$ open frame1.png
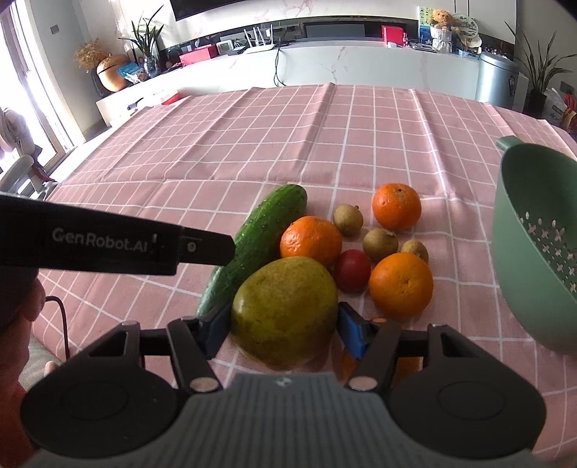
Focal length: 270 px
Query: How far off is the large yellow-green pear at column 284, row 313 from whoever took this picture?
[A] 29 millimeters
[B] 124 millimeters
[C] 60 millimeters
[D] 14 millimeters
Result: B
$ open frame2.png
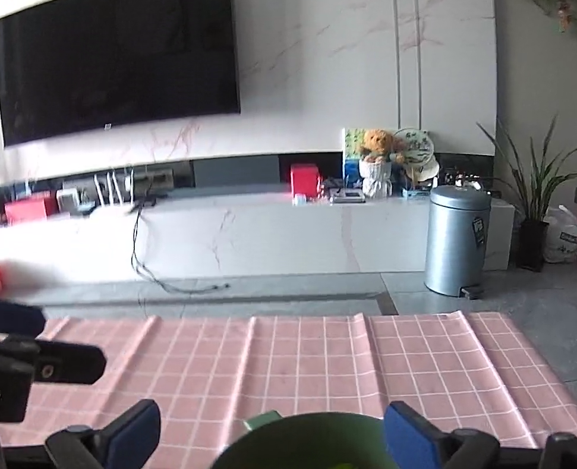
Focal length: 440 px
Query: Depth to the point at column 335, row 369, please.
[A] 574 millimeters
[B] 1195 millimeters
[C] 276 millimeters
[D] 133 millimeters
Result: A
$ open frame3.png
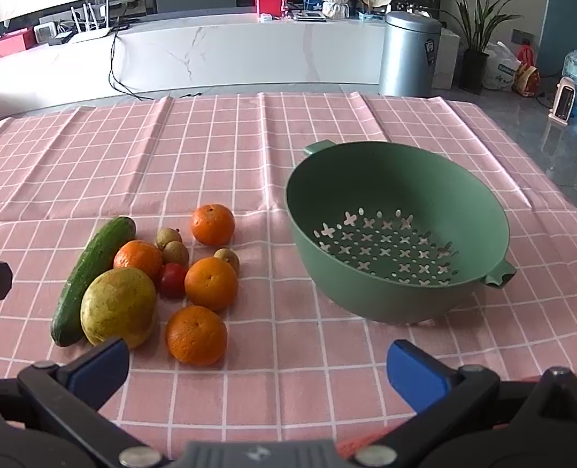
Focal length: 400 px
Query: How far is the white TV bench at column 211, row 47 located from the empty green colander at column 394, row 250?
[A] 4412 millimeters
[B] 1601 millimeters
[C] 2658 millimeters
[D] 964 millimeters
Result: B
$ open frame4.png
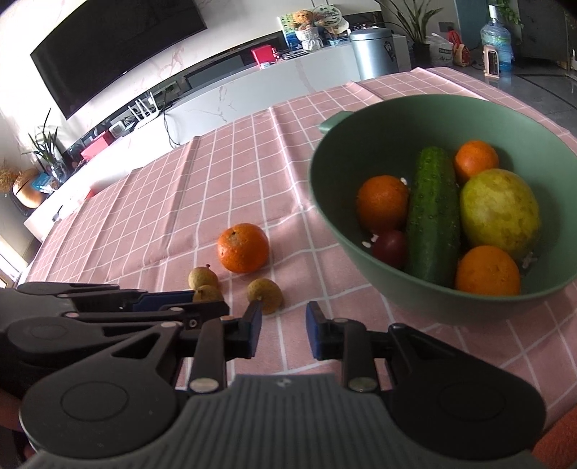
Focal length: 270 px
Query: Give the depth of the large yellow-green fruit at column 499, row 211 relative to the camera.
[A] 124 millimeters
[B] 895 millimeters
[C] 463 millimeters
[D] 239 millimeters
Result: A
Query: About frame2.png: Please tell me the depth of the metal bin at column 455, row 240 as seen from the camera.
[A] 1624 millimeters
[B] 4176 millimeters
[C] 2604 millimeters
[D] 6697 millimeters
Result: A
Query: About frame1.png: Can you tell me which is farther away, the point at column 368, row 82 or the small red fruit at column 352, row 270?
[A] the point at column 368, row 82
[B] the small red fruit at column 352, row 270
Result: A
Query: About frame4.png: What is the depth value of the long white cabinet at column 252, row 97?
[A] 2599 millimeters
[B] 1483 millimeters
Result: B
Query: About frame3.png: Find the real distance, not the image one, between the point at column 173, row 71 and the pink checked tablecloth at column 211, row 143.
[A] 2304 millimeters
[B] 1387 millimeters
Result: B
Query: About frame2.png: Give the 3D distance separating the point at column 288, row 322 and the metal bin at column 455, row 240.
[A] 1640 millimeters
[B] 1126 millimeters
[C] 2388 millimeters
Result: B
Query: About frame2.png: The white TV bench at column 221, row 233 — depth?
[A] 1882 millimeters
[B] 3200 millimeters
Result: A
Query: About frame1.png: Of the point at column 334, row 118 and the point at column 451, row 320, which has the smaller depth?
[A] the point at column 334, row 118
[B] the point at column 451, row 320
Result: B
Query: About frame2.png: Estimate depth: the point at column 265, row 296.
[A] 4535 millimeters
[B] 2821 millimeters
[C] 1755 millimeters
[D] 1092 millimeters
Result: C
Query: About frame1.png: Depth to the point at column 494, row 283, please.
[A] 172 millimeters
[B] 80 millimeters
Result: A
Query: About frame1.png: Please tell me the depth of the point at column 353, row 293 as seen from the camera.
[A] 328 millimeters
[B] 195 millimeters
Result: B
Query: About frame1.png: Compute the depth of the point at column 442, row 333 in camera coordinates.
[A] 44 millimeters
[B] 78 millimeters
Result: B
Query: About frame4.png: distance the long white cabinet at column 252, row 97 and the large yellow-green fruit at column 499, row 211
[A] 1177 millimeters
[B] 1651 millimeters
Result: B
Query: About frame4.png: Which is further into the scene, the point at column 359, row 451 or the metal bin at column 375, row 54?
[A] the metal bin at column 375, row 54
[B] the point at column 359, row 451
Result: A
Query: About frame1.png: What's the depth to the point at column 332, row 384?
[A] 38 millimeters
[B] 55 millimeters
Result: B
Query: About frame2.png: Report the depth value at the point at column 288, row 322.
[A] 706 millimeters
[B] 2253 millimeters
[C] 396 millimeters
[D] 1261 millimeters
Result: A
